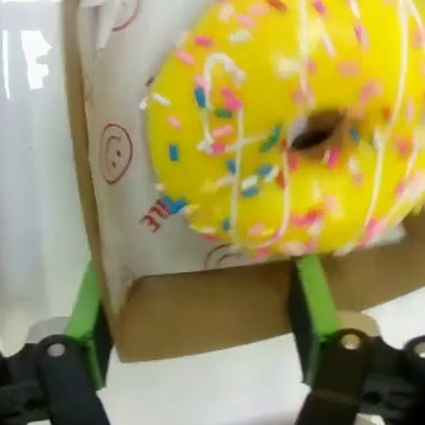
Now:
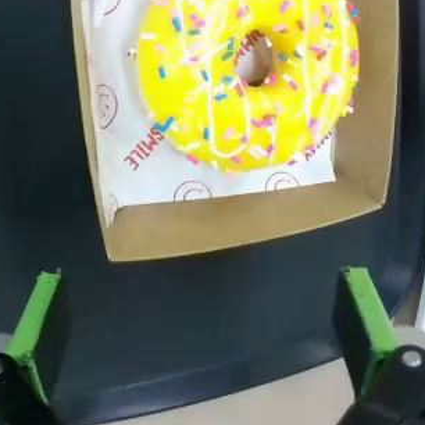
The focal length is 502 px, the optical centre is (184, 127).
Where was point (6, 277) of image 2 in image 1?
out of view
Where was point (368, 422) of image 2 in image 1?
on the gripper
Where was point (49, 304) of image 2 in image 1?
on the gripper
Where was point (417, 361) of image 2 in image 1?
on the gripper
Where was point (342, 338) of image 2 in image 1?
on the gripper
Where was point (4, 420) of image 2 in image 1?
on the gripper
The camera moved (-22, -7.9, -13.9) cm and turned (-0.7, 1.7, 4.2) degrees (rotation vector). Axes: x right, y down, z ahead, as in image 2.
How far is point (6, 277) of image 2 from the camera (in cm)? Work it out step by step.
Same point in image 1: out of view, so can't triangulate
Estimated depth ≈ 21.9 cm
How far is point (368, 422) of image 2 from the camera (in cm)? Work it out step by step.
Same point in image 1: it moves with the camera, so can't triangulate
Estimated depth ≈ 7.2 cm
